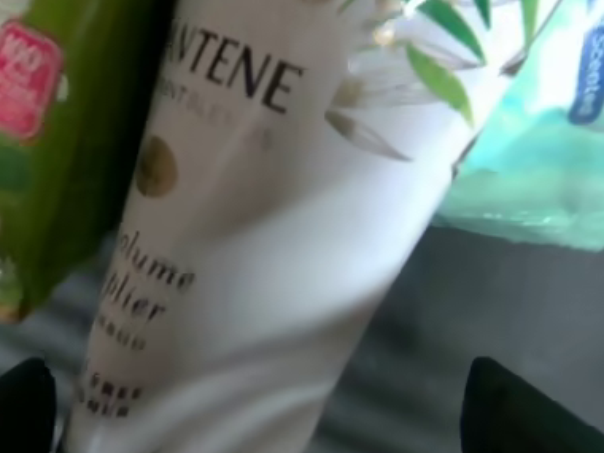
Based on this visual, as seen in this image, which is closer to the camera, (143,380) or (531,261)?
(143,380)

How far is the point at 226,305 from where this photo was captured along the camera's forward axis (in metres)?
0.070

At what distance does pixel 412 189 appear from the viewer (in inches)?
2.75

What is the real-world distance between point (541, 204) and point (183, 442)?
7.5cm

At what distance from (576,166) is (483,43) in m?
0.041

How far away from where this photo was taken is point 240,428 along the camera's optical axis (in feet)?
0.264

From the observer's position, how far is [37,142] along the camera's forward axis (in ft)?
0.248

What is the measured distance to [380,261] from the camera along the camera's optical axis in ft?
0.242

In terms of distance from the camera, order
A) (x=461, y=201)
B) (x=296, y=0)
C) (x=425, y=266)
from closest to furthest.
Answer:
(x=296, y=0) → (x=461, y=201) → (x=425, y=266)

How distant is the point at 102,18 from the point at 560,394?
12.4cm

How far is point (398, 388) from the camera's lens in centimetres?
12.9

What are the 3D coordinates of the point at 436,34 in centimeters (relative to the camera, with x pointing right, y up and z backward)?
(1.6, 2.3, -6.2)

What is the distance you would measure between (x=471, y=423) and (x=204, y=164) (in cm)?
5.9

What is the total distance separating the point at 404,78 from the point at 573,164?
47 millimetres

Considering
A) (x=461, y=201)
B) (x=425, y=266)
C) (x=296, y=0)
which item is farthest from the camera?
(x=425, y=266)

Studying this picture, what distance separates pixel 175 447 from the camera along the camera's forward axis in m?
0.079

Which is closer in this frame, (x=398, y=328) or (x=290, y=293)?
(x=290, y=293)

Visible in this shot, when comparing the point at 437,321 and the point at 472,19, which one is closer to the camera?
the point at 472,19

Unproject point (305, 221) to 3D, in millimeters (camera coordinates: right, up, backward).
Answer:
(0, 1, -68)

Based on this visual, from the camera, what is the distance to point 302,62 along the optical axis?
0.203ft

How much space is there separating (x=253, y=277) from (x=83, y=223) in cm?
4.0

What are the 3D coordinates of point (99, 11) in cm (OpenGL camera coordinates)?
(-3.0, 3.2, -7.3)

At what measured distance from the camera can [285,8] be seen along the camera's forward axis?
6.0cm
